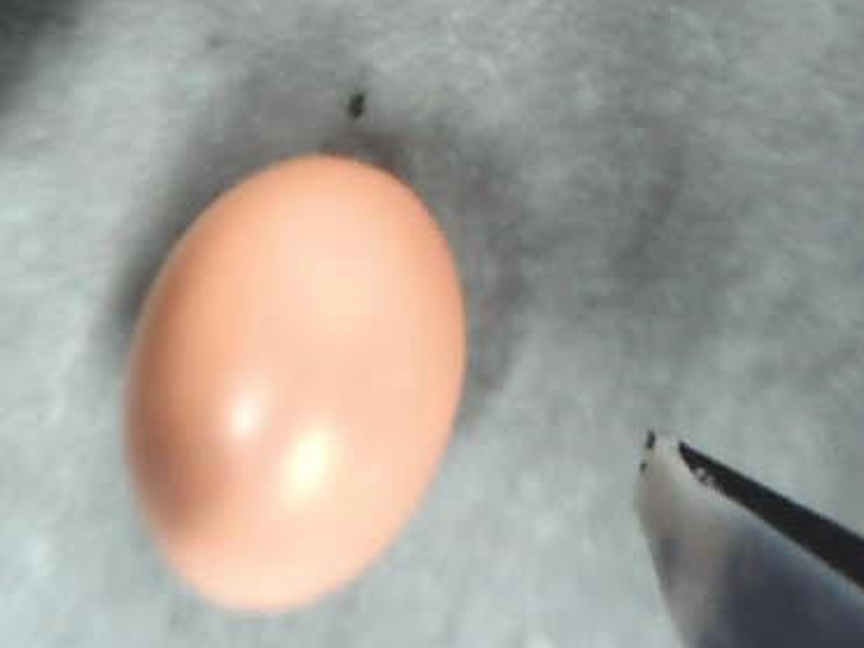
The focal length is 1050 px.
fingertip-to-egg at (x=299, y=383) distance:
1.1 centimeters
